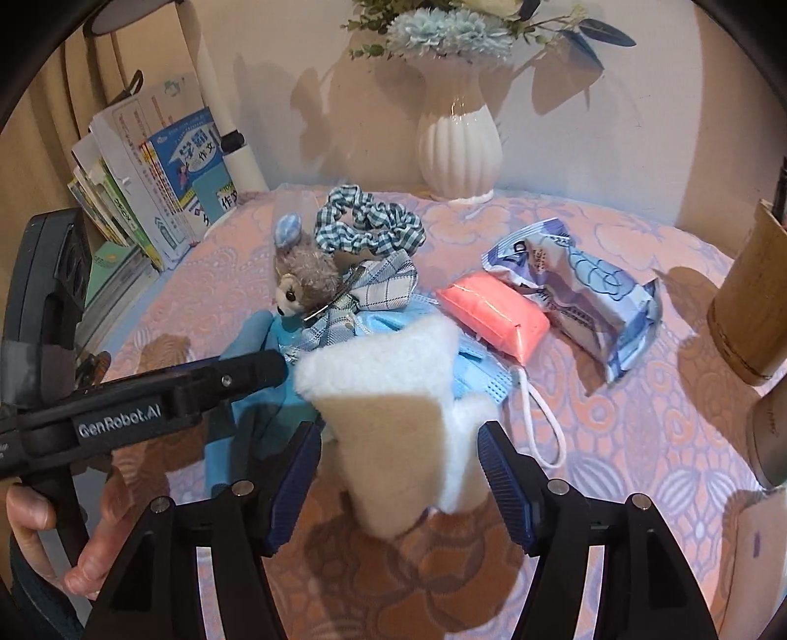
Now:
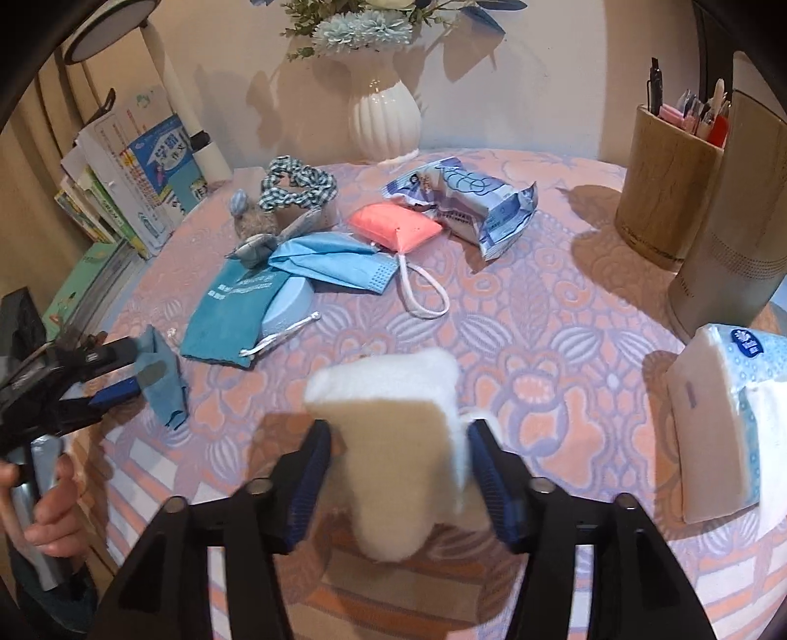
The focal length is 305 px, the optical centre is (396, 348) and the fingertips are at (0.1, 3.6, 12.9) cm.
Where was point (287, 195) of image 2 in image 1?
[356, 235]
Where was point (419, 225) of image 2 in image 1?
[536, 322]
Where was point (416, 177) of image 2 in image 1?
[523, 246]
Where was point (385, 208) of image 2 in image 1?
[493, 288]
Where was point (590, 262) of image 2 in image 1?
[694, 381]
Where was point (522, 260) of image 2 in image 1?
[635, 378]
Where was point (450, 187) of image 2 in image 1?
[579, 279]
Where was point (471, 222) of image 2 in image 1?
[593, 328]
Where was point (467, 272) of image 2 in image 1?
[580, 392]
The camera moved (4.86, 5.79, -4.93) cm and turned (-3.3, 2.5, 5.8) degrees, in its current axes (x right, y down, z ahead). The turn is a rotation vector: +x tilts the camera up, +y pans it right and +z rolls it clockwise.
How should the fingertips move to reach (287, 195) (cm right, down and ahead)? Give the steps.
In image 1: (356, 235)
Lens distortion: too large to triangulate
Estimated depth ≈ 21.2 cm
Right of the camera ≈ -8.9 cm
Down from the camera ≈ -12.4 cm
From the fingertips = (right, down, depth) - fingertips = (-8.9, -12.4, 21.2) - (0.1, 3.6, 12.9) = (-9.0, -16.0, 8.3) cm
Is that point where the fingertips would close? no
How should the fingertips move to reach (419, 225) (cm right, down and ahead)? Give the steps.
In image 1: (536, 322)
Lens distortion: small
Without the rotation = (536, 322) rotated by (3.3, -2.5, -5.8) degrees = (517, 292)
Shift in x = 517 - 419 = 98 px
Pixels from centre = 517 - 396 = 121 px
Depth = (focal length * move right - pixels from centre * move ahead) / shift = (305 * 4.86 - 121 * (-4.93)) / 98 = (1482.3 - (-596.53)) / 98 = 2078.83 / 98 = 21.2 cm
Right of the camera ≈ 1.7 cm
Down from the camera ≈ -9.1 cm
From the fingertips = (right, down, depth) - fingertips = (1.7, -9.1, 21.2) - (0.1, 3.6, 12.9) = (1.6, -12.7, 8.3) cm
Is that point where the fingertips would close? no
